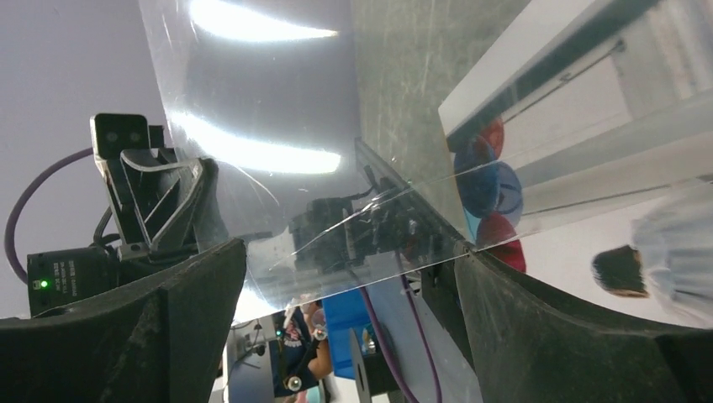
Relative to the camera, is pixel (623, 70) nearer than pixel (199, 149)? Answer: Yes.
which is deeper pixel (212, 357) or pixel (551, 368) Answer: Pixel (212, 357).
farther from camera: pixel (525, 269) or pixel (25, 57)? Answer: Pixel (25, 57).
